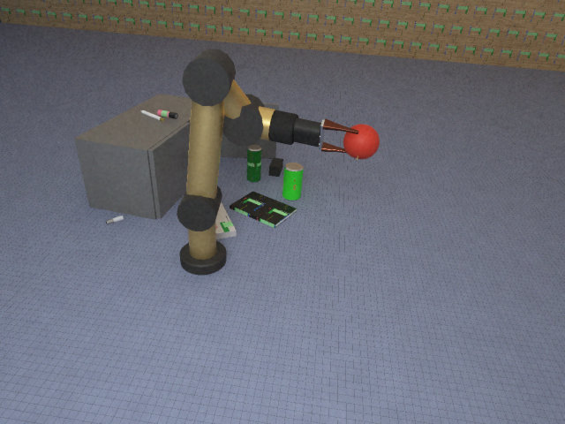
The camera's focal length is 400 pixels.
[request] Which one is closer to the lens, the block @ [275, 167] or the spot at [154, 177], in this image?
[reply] The spot at [154, 177]
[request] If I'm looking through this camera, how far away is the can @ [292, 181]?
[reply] 1.37 metres
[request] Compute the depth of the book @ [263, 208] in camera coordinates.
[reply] 1.34 metres
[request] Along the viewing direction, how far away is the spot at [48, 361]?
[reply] 0.81 metres
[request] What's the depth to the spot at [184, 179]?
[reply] 1.38 metres
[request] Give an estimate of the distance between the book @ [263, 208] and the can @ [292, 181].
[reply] 0.14 metres
